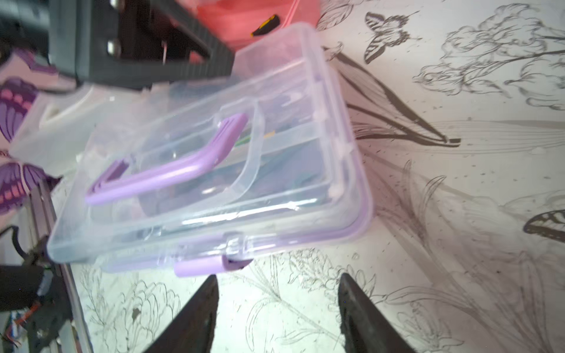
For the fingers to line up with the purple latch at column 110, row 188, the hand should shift 116 millimeters left.
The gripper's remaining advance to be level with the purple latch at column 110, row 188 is 54 millimeters.
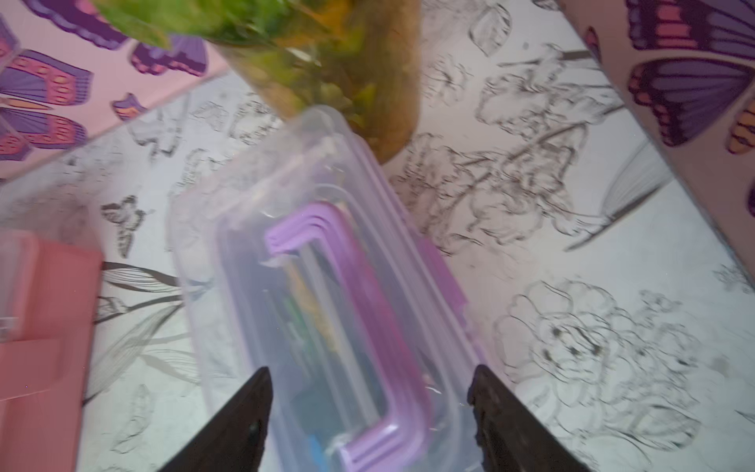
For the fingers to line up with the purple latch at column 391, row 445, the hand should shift 8 millimeters right.
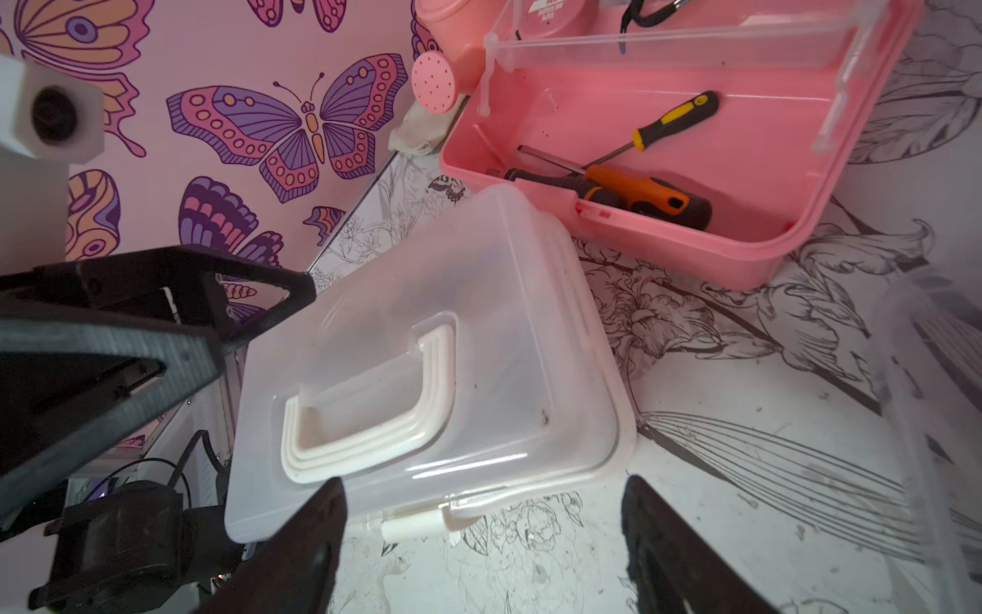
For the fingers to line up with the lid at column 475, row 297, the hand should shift 5 millimeters left.
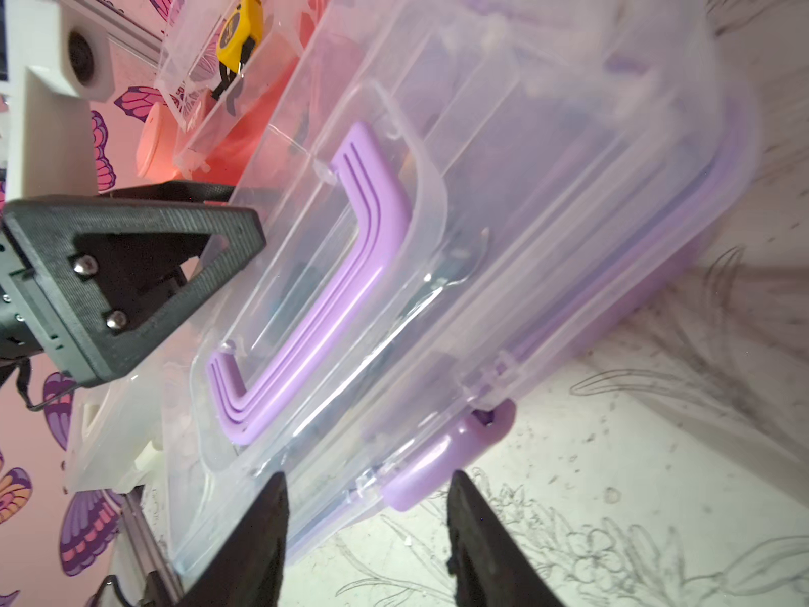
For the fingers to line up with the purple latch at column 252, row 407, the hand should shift 45 millimeters left.
